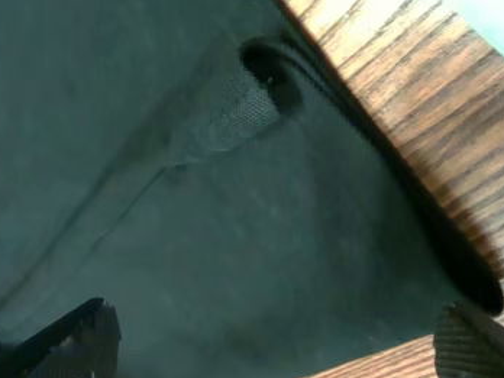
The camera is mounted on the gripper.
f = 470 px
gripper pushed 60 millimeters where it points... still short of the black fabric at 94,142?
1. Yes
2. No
1
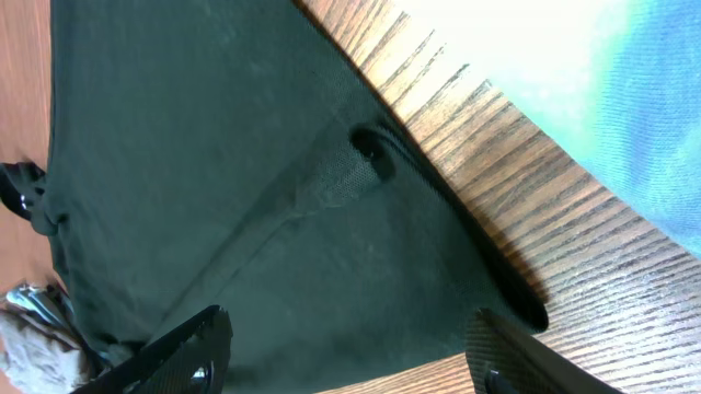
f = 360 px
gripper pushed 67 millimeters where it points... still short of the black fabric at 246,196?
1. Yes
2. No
1
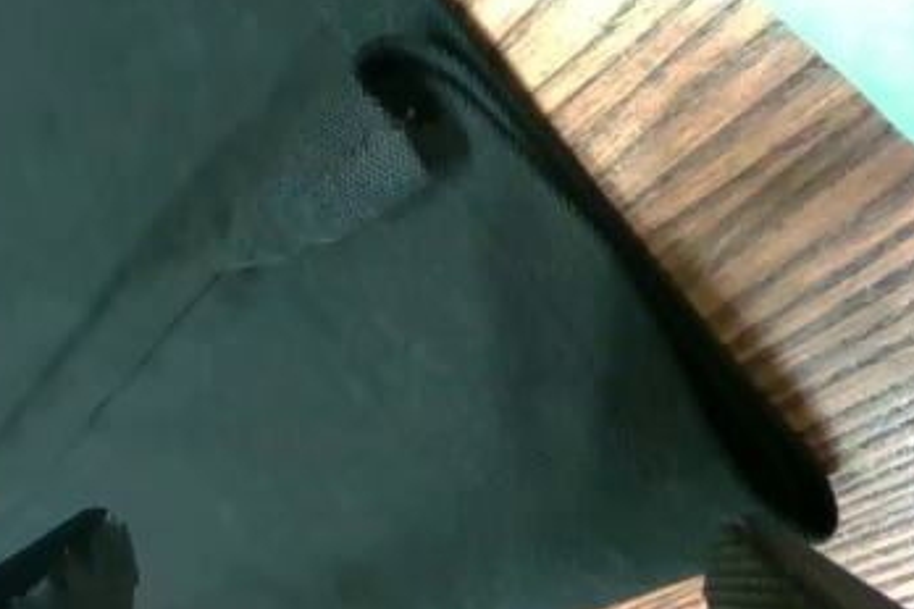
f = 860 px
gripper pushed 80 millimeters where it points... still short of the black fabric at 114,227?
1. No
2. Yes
2
